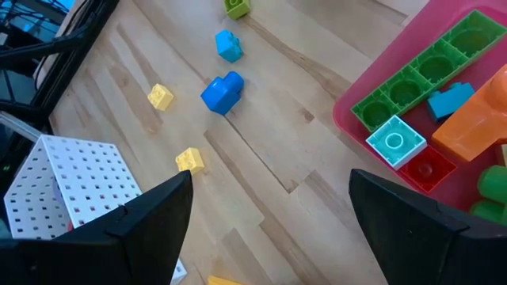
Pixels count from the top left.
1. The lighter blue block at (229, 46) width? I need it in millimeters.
The width of the lighter blue block at (229, 46) is 36mm.
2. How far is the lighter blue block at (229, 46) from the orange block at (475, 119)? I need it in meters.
The straight-line distance between the lighter blue block at (229, 46) and the orange block at (475, 119) is 0.277m.
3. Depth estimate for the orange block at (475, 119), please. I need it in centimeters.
The distance between the lens and the orange block at (475, 119) is 18.1cm.
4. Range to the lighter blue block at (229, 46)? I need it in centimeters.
Seen from the camera, the lighter blue block at (229, 46) lies at a depth of 34.8cm.
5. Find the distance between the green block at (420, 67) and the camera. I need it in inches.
In camera coordinates, the green block at (420, 67) has a depth of 9.3in.
